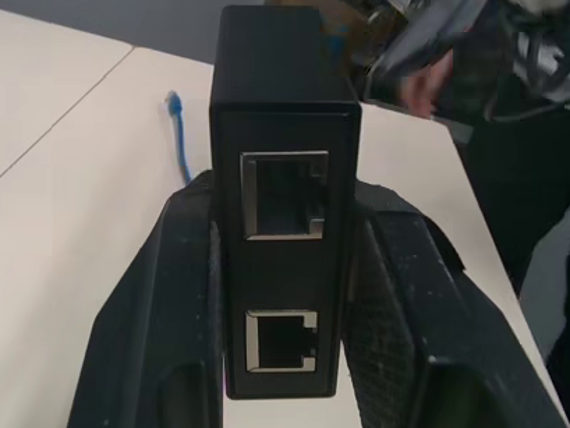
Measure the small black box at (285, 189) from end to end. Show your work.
Actual size ≈ 7.3 cm
Edge pixels: (285, 7), (285, 396)
Size in the image = 396 - 7 = 389 px
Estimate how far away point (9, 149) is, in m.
0.427
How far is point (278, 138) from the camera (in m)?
0.075
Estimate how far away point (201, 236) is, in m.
0.075
